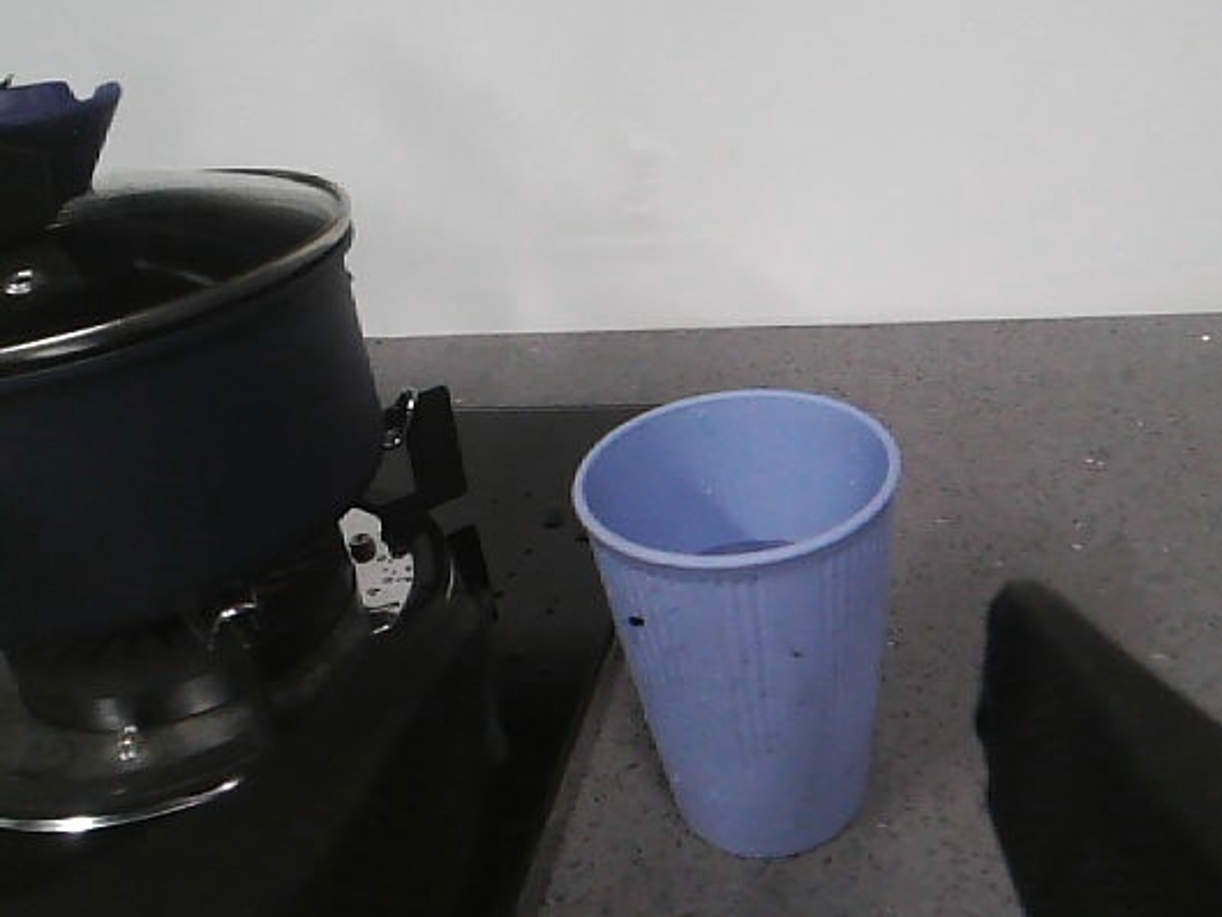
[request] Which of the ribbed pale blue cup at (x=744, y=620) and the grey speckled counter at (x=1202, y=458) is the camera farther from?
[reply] the grey speckled counter
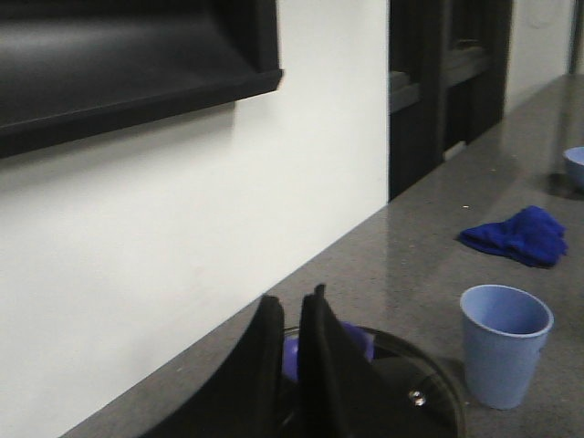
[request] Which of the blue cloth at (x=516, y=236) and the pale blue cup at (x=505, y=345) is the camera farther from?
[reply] the blue cloth
